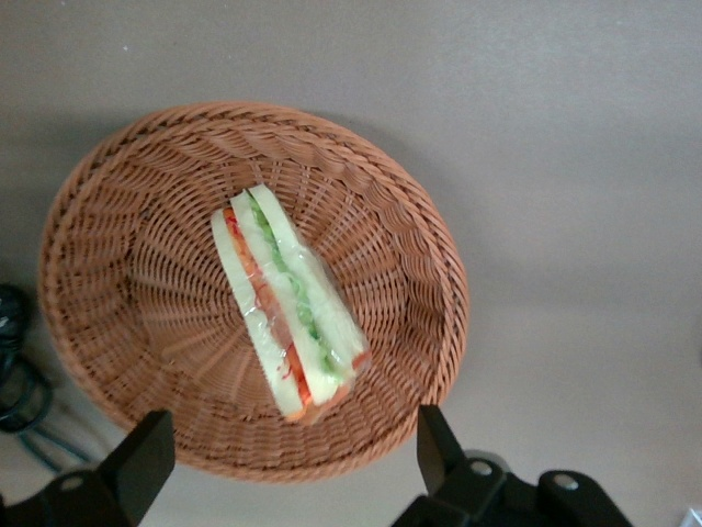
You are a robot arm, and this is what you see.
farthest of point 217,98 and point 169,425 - point 217,98
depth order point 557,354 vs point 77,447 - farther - point 77,447
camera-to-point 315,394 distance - 21.7 centimetres
